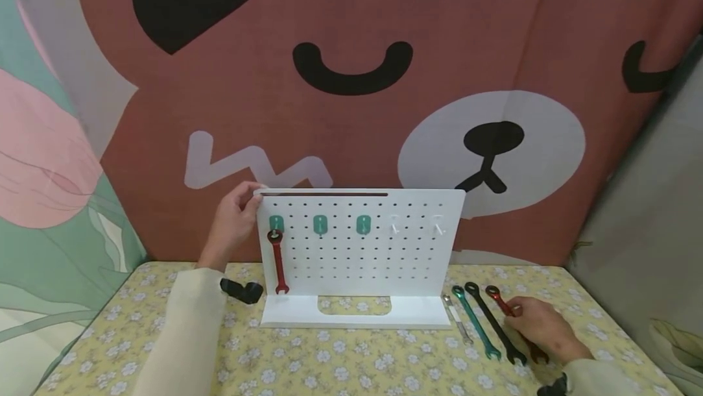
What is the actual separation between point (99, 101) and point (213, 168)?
0.224 m

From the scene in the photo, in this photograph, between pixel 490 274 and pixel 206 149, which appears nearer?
pixel 206 149

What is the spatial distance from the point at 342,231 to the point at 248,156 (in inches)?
9.34

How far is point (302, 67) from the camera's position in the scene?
1.579 ft

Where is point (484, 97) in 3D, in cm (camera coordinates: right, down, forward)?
(22.1, -18.5, 53.0)

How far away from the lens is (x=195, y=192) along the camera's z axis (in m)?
0.612

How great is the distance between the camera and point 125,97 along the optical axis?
19.70 inches

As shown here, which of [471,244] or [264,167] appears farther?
[471,244]

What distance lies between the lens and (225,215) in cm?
45.0

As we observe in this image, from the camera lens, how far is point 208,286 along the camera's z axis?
1.227ft

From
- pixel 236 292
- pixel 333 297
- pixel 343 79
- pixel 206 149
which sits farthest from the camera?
pixel 333 297

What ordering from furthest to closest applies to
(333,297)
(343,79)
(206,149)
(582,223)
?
1. (582,223)
2. (333,297)
3. (206,149)
4. (343,79)

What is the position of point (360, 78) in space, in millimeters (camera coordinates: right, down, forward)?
(13, -213, 498)

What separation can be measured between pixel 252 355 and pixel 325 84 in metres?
0.522

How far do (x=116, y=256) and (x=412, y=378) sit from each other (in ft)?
2.122

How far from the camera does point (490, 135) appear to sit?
1.862ft

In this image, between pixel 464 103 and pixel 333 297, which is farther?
pixel 333 297

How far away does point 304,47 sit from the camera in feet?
1.529

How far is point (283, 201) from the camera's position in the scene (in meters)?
0.523

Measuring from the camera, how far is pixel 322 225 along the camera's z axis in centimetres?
55.0

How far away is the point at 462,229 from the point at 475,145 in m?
0.241

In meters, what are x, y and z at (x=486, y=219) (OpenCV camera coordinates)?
(0.303, 0.055, 0.711)

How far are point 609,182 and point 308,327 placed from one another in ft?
2.259
